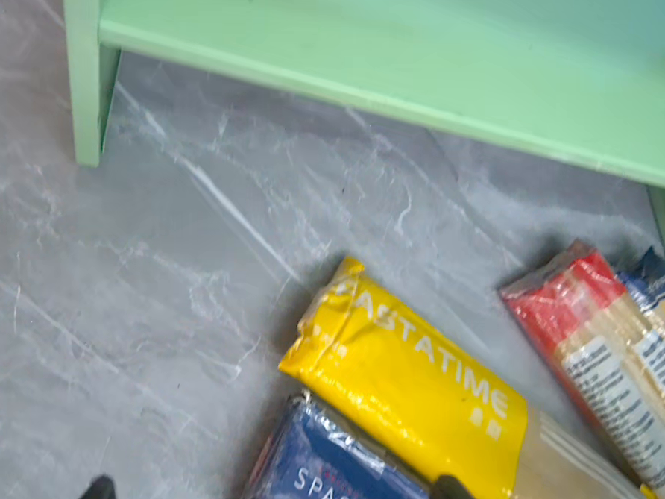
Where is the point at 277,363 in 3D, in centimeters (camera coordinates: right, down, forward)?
(-3.5, 6.3, 30.4)

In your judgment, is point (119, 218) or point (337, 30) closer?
point (337, 30)

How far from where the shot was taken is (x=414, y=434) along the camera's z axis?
297mm

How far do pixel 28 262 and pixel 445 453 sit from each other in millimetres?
254

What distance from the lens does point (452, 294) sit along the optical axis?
0.38 metres

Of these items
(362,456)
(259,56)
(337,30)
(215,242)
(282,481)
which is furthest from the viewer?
(215,242)

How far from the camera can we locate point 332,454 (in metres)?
0.27

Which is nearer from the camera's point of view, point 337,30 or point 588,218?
point 337,30

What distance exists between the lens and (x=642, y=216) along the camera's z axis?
49.4cm

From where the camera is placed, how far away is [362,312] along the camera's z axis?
307 mm

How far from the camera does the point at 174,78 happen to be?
0.33m

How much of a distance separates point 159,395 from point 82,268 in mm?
79

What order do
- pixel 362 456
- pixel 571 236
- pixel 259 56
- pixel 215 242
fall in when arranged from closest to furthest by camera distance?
pixel 259 56
pixel 362 456
pixel 215 242
pixel 571 236

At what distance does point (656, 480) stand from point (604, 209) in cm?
21.0

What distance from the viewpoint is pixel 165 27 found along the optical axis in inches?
7.58

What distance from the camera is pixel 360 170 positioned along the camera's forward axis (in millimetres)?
373

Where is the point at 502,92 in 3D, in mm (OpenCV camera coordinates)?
(85, -76, 264)

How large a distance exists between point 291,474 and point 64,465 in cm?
11.3

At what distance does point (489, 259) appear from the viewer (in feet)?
1.31

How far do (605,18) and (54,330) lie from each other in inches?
14.61

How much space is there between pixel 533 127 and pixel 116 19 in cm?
20.5

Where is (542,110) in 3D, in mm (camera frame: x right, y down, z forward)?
(108, -69, 273)

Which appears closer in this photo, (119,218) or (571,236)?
(119,218)
